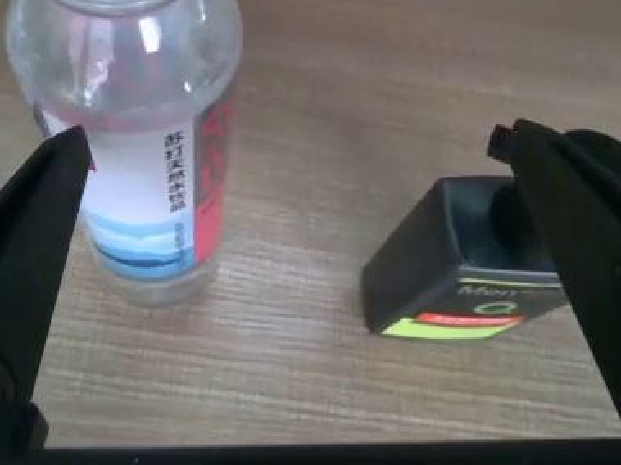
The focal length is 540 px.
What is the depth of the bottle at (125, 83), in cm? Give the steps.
True size: about 4.7 cm
Opposite edges: (23, 92), (233, 75)
Apparent size = sqrt((233 - 23)^2 + (92 - 75)^2) = 211 px
Depth = focal length * true size / apparent size = 540 * 4.7 / 211 = 12.0 cm
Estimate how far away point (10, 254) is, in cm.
8.2
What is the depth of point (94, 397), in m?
0.229
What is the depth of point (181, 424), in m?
0.228
